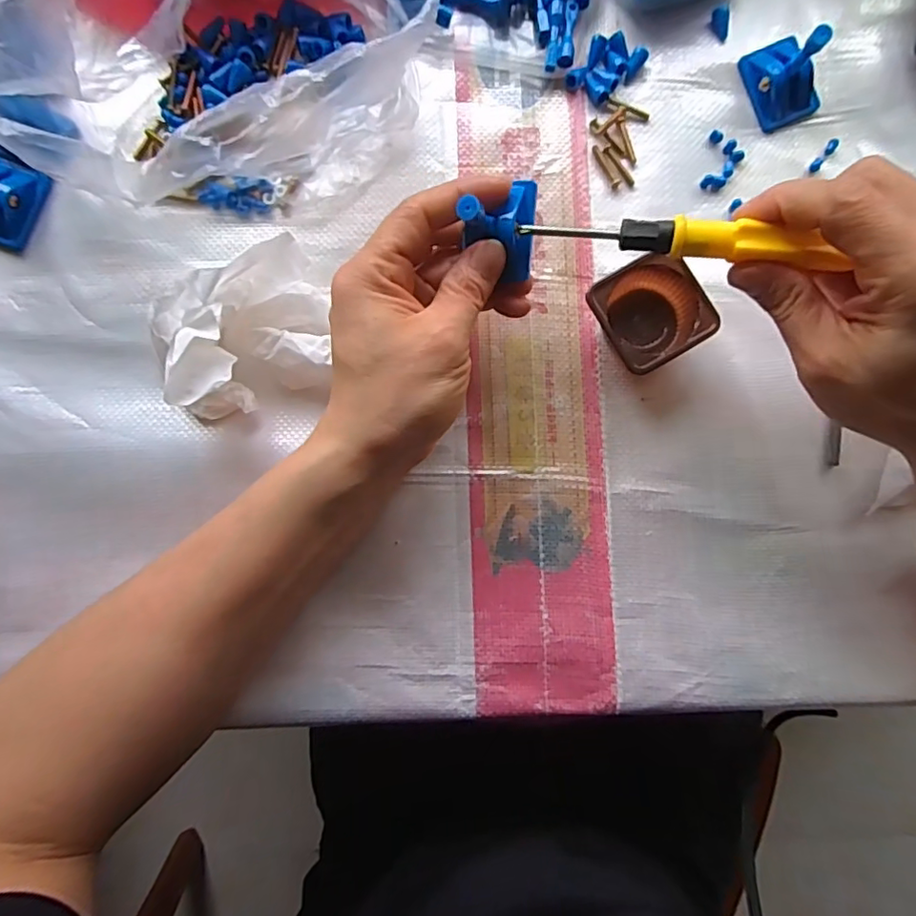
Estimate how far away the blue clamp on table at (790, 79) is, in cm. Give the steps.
Edges: (737, 69), (832, 31)
Physical size ≈ 5.6 cm
Apparent size = √((832 - 737)² + (69 - 31)²) = 102 px
Focal length ≈ 560 px
Depth = focal length · physical size / apparent size = 560 · 5.6 / 102 = 30.7 cm
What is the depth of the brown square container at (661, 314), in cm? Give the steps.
Edges: (606, 338), (700, 284)
Physical size ≈ 5.8 cm
Apparent size = √((700 - 606)² + (338 - 284)²) = 108 px
Depth = focal length · physical size / apparent size = 560 · 5.8 / 108 = 30.1 cm
